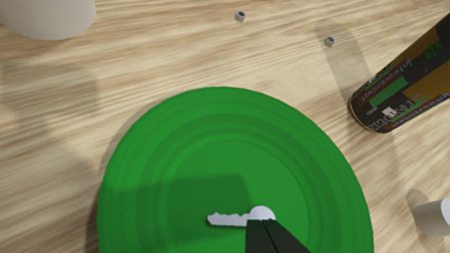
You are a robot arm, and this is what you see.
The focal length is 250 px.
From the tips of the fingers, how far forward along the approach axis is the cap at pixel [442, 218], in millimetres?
58 mm
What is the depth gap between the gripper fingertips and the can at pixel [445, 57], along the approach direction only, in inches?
2.2 in
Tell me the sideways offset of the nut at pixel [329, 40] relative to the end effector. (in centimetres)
10.6 cm to the right
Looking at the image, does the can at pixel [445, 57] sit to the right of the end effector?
yes
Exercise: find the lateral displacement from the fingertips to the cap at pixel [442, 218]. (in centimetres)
15.6 cm to the right
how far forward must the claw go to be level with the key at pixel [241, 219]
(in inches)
1.2 in
